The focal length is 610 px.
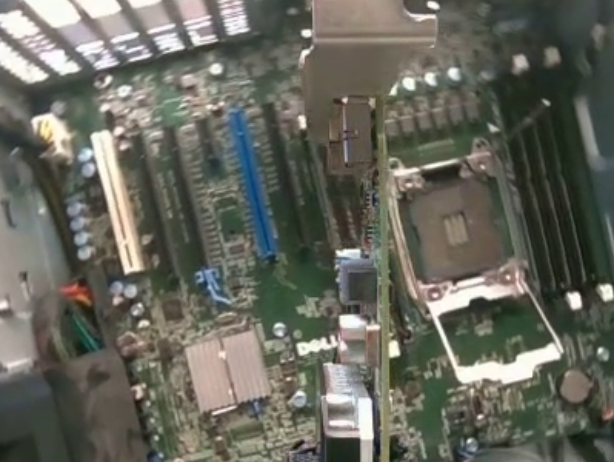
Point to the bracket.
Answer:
[363,25]

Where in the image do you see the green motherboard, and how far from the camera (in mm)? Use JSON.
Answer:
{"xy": [276, 310], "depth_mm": 374}

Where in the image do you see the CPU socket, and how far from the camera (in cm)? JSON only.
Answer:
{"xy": [462, 231], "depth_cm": 37.7}

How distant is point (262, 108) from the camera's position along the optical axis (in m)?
0.378

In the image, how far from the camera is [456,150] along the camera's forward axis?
381 millimetres

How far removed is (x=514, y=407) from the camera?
1.215ft

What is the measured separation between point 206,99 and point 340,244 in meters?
0.122

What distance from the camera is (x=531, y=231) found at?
14.84 inches

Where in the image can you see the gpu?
(363, 387)

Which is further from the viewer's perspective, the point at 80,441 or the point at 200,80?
the point at 200,80

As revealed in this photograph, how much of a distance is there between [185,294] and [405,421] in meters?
0.158

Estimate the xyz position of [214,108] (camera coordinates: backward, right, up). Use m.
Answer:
(-0.378, -0.056, 0.074)

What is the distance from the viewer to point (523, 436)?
0.370 metres

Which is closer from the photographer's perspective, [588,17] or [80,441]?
[80,441]

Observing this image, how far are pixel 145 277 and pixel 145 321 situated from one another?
2.7 centimetres

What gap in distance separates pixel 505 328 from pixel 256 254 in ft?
0.535

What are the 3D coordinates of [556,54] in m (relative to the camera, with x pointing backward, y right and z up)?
(-0.369, 0.150, 0.105)

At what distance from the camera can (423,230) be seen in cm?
37.6

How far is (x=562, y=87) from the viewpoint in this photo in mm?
382

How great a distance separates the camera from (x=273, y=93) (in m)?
0.384

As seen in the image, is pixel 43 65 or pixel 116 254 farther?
pixel 116 254
